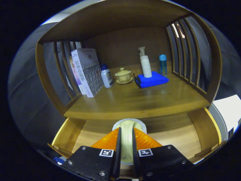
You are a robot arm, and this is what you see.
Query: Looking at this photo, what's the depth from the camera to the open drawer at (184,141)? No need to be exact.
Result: 15 centimetres.
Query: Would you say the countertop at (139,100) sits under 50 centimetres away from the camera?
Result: Yes.
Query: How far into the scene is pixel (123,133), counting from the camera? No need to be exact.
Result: 11 centimetres.
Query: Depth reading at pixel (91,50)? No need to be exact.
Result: 35 centimetres.
